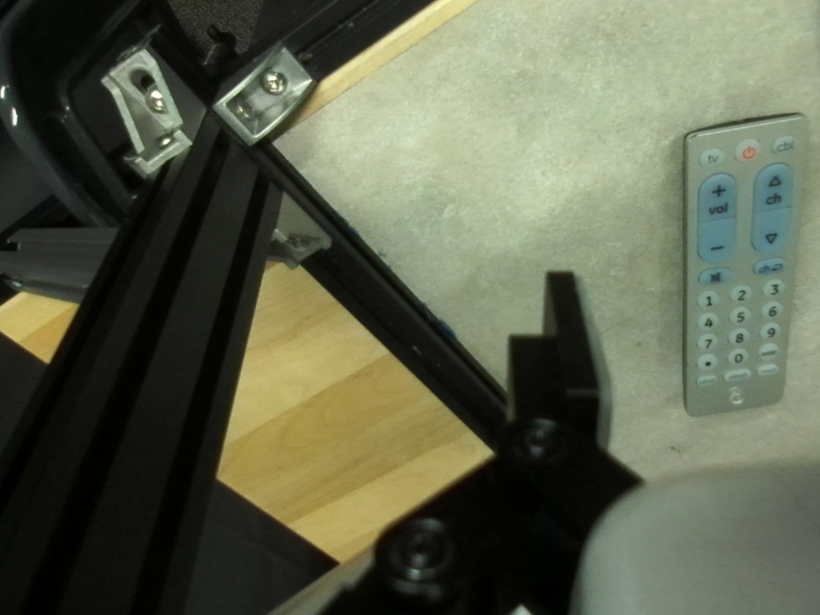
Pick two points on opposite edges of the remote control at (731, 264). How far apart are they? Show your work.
Real size ≈ 4.7 cm
Edges: (686, 264), (794, 265)
Apparent size = √((794 - 686)² + (265 - 264)²) = 108 px
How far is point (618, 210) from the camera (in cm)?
34.1
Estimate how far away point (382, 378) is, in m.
0.388
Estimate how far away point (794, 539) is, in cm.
7.3
